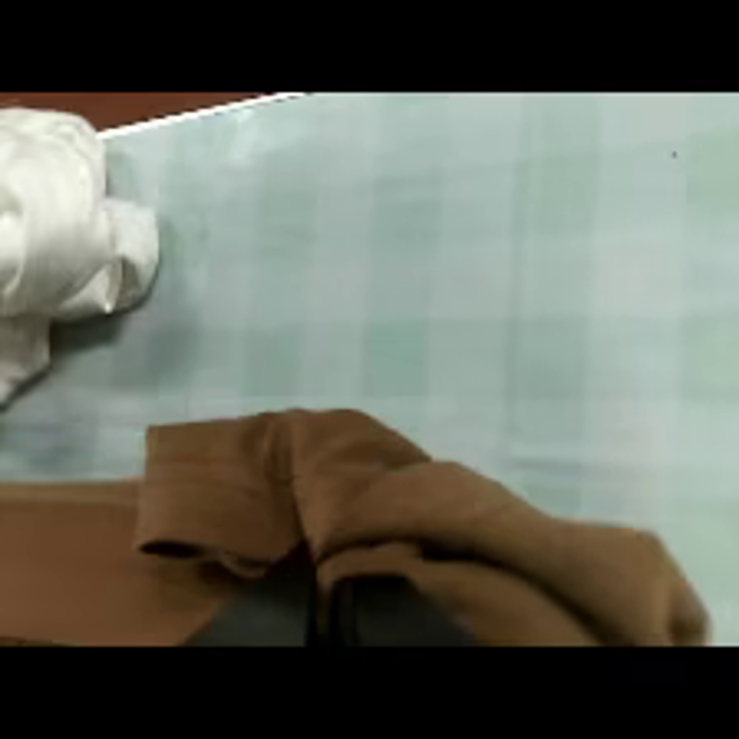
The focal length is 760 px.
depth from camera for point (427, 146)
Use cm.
It's 39.7 cm away.
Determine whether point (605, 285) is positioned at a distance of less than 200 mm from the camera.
no
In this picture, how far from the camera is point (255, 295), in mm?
Somewhere near 438 mm.
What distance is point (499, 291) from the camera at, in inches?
About 14.5 in from the camera.
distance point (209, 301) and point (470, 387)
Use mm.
Estimated: 173 mm.
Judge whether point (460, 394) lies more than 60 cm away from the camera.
no
